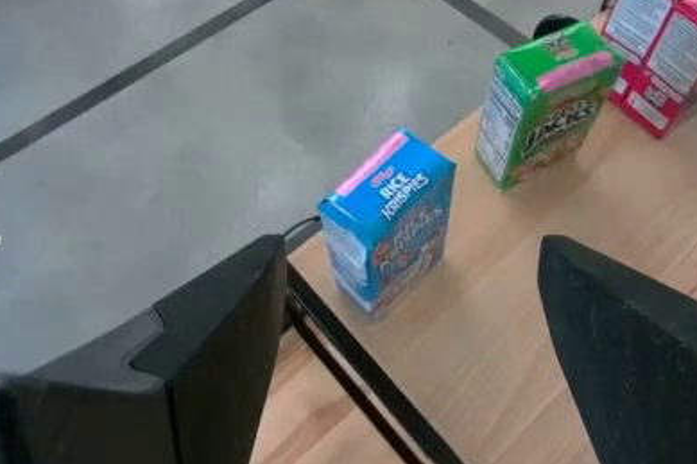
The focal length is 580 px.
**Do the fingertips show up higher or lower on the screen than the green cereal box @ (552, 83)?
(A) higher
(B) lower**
B

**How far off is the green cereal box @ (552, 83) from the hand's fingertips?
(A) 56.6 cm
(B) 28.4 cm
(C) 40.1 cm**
B

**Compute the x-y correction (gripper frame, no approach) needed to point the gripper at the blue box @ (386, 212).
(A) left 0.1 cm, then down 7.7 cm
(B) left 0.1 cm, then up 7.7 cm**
A

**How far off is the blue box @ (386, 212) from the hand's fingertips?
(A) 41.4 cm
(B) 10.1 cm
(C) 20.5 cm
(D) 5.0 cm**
C

